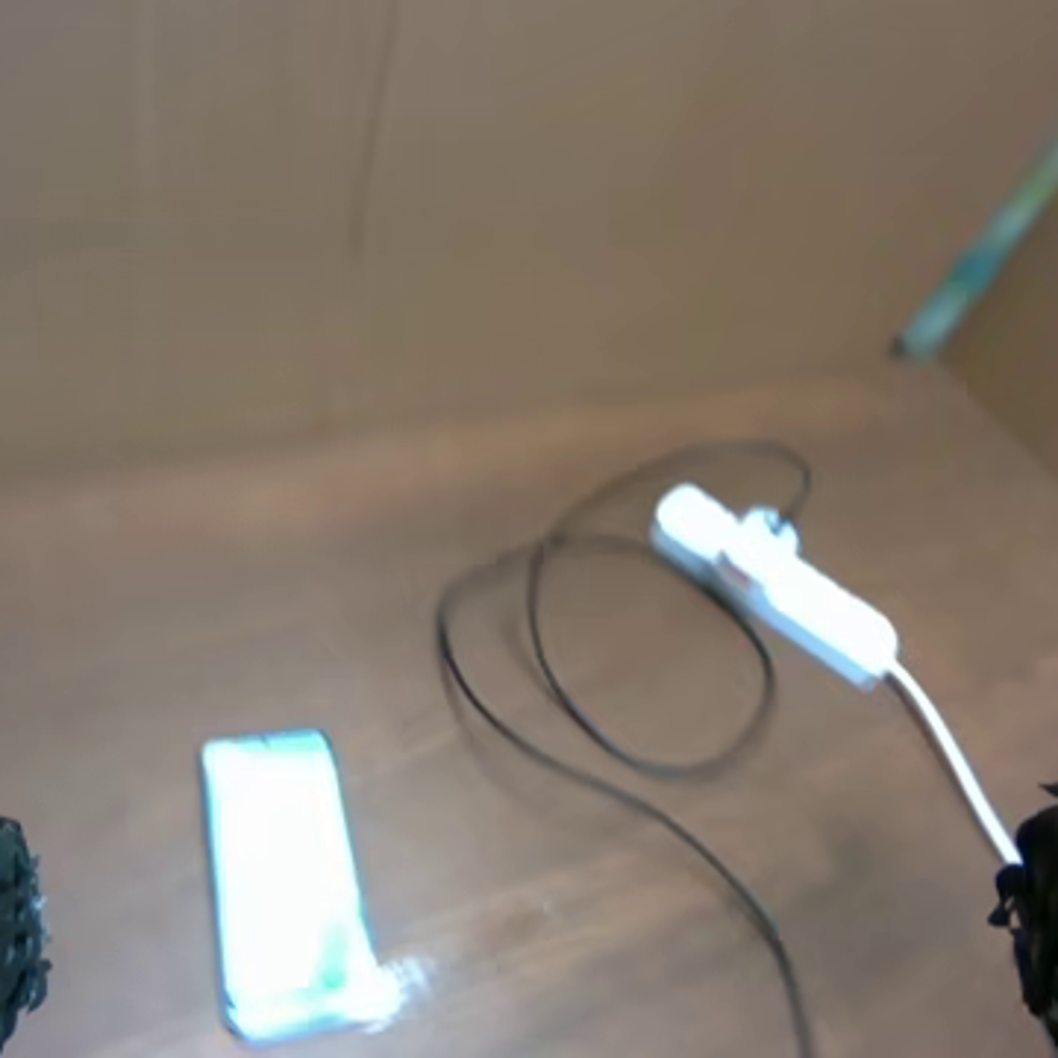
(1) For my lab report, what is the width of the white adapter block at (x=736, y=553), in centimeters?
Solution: Somewhere near 5.7 centimeters.
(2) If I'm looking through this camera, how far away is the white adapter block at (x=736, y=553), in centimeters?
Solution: I'd estimate 71.8 centimeters.
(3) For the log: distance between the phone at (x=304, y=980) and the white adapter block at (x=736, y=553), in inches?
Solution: Somewhere around 16.5 inches.
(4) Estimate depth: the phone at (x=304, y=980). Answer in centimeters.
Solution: I'd estimate 49.0 centimeters.
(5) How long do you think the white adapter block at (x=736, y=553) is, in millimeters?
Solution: Somewhere around 212 millimeters.
